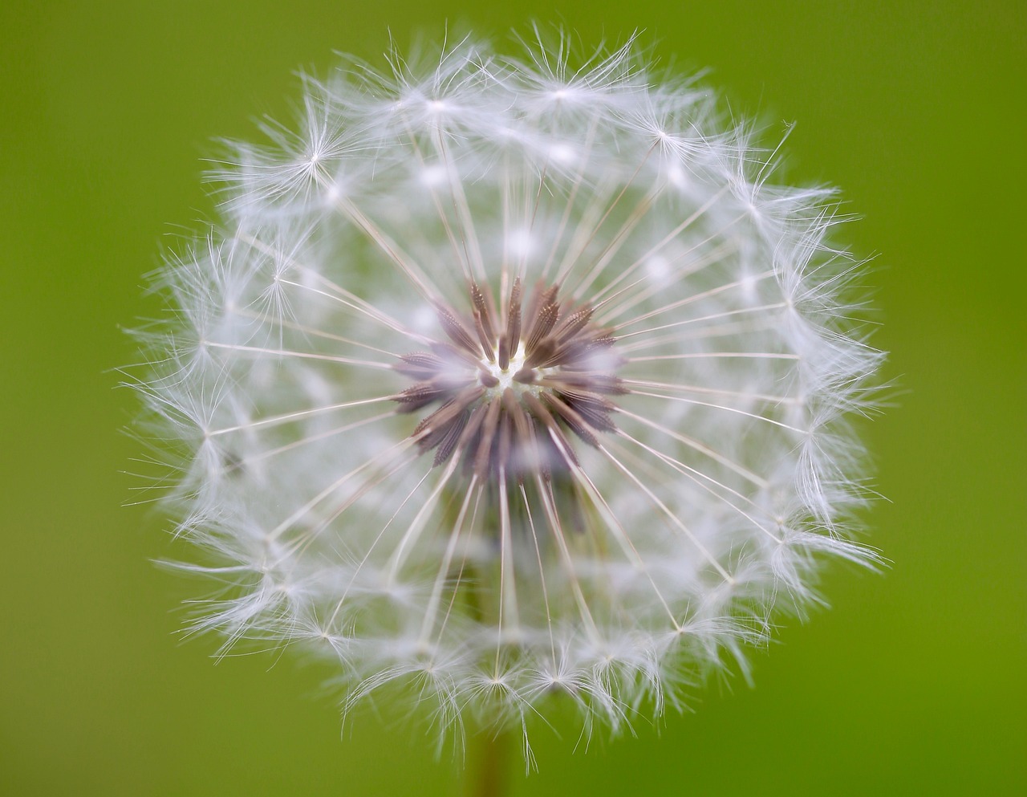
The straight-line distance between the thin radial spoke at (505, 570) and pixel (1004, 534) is 5.1 centimetres.
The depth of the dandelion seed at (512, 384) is 6.7 centimetres.
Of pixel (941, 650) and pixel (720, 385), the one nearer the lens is pixel (720, 385).
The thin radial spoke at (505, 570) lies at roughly 6.6 centimetres from the camera.
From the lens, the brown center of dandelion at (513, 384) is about 6.7 centimetres away.
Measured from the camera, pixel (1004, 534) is 9.6 centimetres away.
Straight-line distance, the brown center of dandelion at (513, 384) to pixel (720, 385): 1.5 centimetres.
